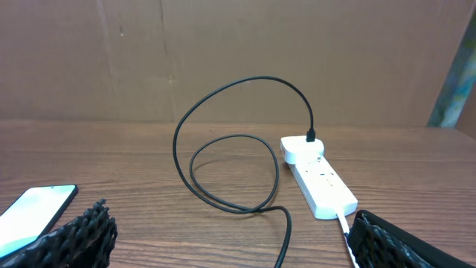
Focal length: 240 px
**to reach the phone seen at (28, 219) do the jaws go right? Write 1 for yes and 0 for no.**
0

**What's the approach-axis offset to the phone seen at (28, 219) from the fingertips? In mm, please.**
Estimated 171 millimetres.

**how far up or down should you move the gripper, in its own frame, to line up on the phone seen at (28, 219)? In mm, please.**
The gripper should go 168 millimetres down.

